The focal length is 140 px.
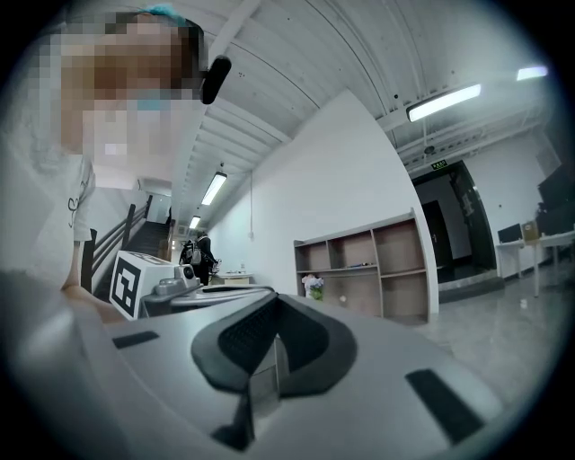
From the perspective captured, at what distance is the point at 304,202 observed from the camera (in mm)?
1348

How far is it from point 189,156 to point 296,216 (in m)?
2.002

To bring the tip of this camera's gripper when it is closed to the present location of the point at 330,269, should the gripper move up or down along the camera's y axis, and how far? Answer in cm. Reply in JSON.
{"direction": "down", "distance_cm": 22.1}

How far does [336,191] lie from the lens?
1.085 metres

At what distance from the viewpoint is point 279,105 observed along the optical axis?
132.9 centimetres

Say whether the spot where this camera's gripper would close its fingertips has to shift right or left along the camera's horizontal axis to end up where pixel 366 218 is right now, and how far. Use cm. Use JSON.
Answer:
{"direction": "right", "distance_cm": 58.1}

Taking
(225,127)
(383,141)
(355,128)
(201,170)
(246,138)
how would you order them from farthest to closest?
(201,170), (246,138), (225,127), (355,128), (383,141)

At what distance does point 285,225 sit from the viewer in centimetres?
151.1

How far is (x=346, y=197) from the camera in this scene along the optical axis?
1013 mm

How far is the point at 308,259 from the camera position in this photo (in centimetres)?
117.0

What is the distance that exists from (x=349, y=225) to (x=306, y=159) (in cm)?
89.4

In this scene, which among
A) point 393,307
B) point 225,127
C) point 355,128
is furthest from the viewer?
point 225,127

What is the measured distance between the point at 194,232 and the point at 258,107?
183.92 inches

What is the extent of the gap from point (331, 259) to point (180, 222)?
5460 millimetres

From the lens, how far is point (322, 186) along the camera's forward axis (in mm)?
1203

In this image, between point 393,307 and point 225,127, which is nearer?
point 393,307

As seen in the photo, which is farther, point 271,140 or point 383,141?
point 271,140

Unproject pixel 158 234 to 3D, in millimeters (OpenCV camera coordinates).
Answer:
(-4069, 150, 3424)

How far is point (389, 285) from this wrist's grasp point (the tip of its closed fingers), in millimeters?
913

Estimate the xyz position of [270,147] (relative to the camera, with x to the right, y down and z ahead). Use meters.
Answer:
(-0.233, -1.316, 1.991)

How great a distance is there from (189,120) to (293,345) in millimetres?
2222

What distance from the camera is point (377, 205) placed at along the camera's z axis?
826mm

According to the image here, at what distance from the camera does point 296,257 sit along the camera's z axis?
1132mm

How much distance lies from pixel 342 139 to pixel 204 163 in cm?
226.7

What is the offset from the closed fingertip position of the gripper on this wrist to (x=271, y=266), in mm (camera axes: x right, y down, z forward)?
(-156, 390, 1480)

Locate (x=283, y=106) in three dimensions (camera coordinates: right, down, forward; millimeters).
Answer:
(-23, -1524, 1344)
